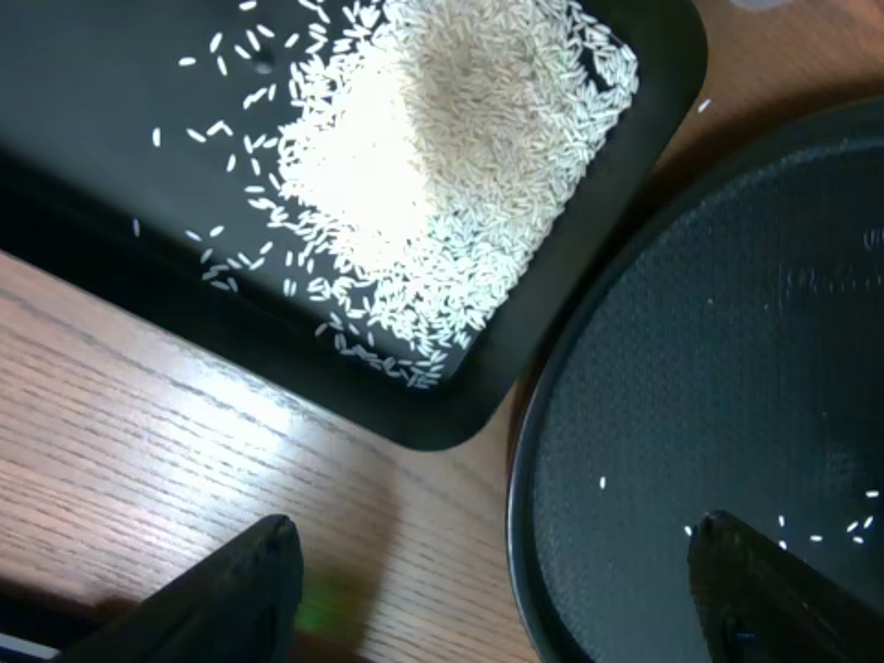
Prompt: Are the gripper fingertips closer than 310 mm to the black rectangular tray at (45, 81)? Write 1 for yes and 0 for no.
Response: 1

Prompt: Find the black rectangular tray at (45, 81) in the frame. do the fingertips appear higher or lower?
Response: lower

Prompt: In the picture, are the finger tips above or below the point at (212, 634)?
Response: above

